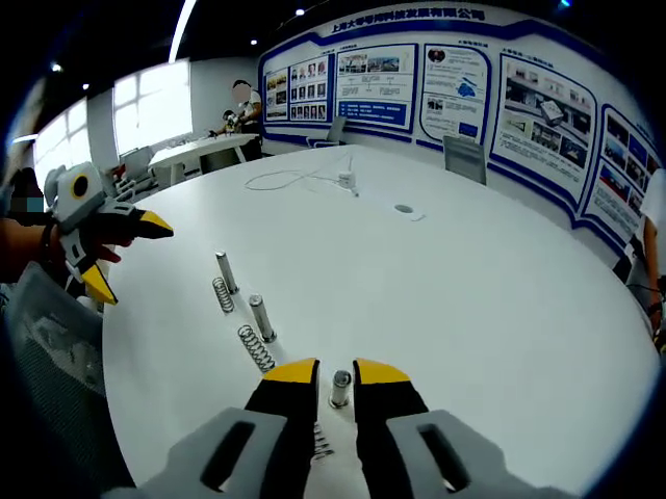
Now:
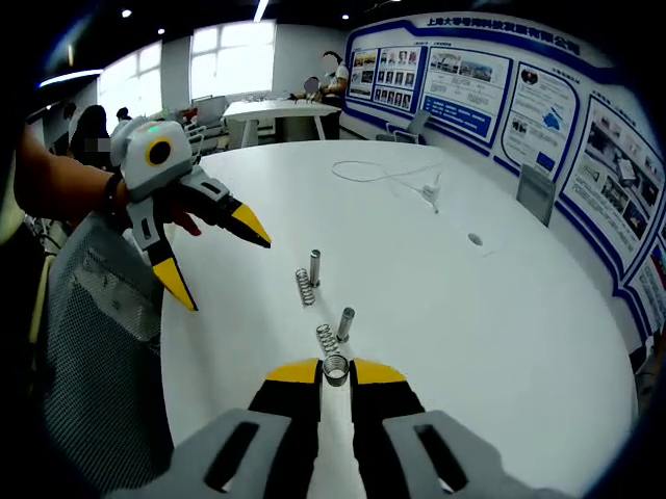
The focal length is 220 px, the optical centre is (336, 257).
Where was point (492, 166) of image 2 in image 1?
[416, 150]
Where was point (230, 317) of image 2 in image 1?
[159, 342]
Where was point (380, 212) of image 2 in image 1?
[296, 210]
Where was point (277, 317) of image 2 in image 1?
[201, 331]
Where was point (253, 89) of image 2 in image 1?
[175, 134]
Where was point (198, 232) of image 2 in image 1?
[118, 258]
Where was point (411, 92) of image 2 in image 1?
[325, 101]
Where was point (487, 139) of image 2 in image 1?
[406, 126]
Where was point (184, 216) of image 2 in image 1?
[106, 250]
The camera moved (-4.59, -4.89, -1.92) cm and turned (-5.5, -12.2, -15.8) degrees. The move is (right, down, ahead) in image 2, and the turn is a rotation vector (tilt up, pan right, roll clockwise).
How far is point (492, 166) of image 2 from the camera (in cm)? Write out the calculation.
Match in image 1: (416, 150)
Lens distortion: too large to triangulate
Estimated depth ≈ 164.9 cm
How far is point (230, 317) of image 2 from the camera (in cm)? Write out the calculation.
Match in image 1: (159, 342)
Lens distortion: too large to triangulate
Estimated depth ≈ 24.3 cm
